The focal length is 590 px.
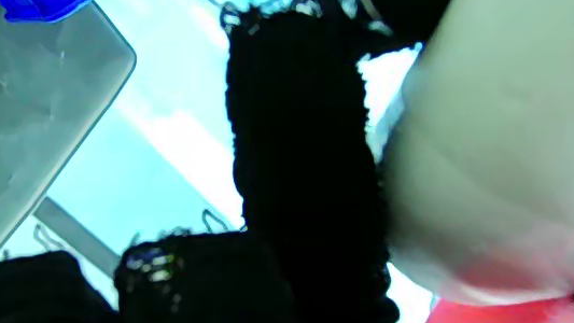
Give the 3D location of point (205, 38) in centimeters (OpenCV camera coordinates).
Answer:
(-8.9, -13.2, 62.6)

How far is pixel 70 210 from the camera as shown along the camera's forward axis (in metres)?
0.502

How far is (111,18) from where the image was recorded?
546 mm

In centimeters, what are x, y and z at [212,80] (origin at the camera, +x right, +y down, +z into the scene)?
(-8.2, -8.7, 62.9)

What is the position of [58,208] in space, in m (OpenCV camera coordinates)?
(-0.198, 0.040, 0.493)

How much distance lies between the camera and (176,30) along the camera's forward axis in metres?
0.598

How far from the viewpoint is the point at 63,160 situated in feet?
1.632

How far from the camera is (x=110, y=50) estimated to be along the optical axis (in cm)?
54.0

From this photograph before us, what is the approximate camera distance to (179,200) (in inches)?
23.15

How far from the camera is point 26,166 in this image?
472 mm

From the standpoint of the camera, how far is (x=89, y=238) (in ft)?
1.688

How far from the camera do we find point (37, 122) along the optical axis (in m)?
0.484
